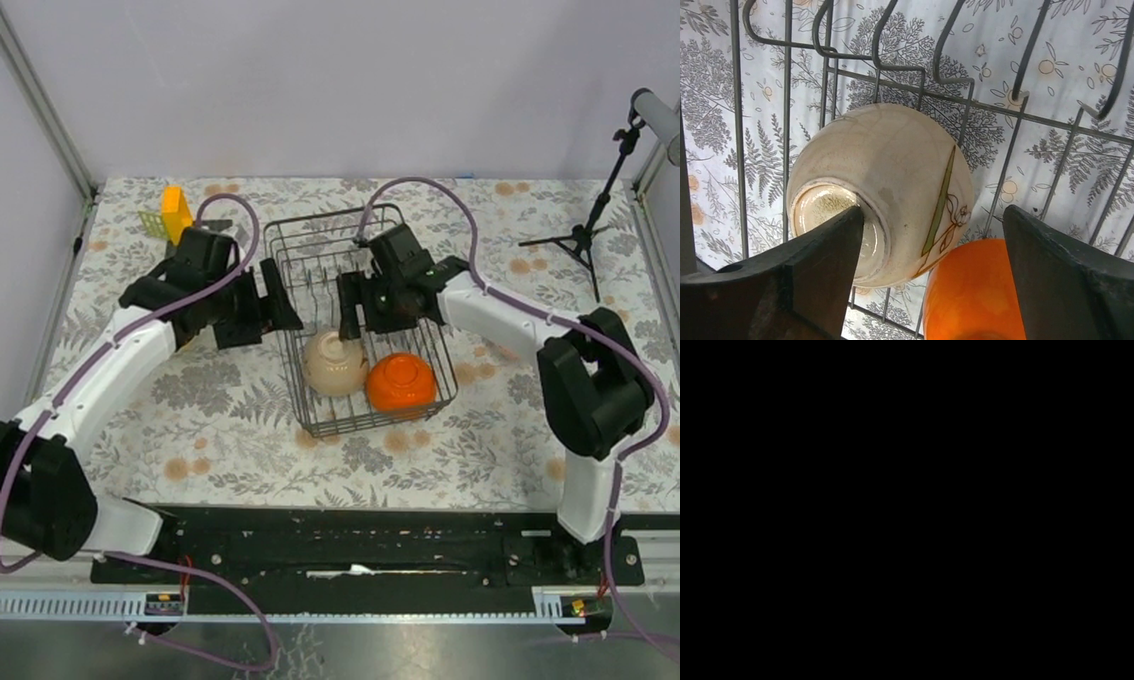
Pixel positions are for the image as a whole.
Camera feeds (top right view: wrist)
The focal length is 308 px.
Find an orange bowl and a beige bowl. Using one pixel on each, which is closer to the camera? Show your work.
Orange bowl: at (975, 290), depth ≈ 18.1 cm
Beige bowl: at (900, 170), depth ≈ 15.1 cm
Compare the depths: 15.1 < 18.1
Answer: beige bowl
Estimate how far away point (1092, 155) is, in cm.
18.7
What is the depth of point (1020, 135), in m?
0.198
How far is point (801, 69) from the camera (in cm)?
24.0
